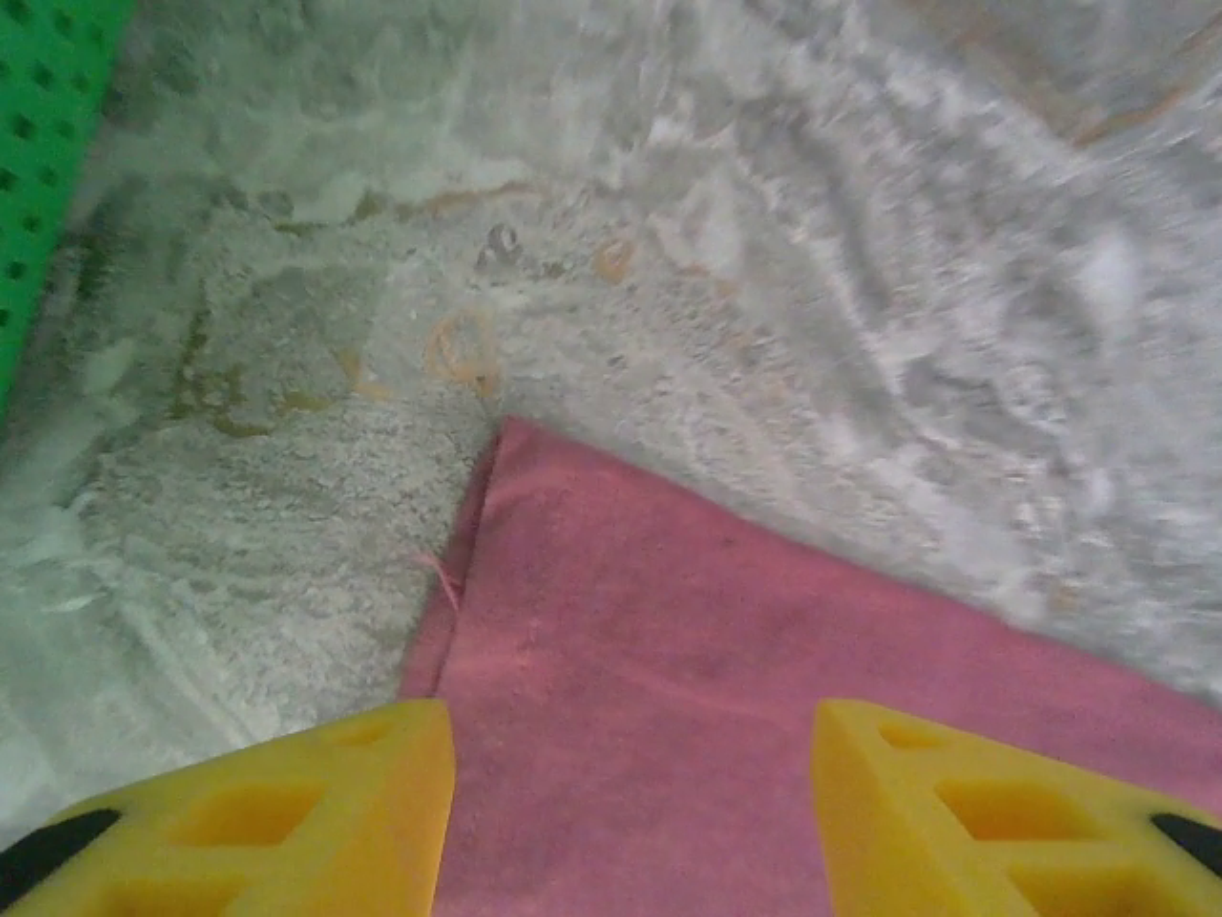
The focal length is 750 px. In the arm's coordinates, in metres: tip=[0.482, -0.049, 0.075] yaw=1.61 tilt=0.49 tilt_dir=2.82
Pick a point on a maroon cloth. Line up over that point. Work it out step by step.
Maroon cloth: pixel (634, 663)
Going straight down, the gripper lands at: (580, 641)
Error right in the image ~ 0.011 m
Error up in the image ~ -0.004 m
Image right, in the arm's axes = (cos(yaw), sin(yaw)) = (cos(1.61), sin(1.61)) = (-0.039, 0.999)
Image up, in the arm's axes = (-sin(yaw), cos(yaw)) = (-0.999, -0.039)
Move = error right * image right + error up * image up = 0.011 * (-0.039, 0.999) + (-0.004) * (-0.999, -0.039) = (0.004, 0.011) m
Target = tip + move = (0.482, -0.049) + (0.004, 0.011) = (0.486, -0.038) m
Length of the move = sqrt(0.004**2 + 0.011**2) = 0.012 m
Lined up before the move (within 0.02 m)? 0.012 < 0.02, so yes
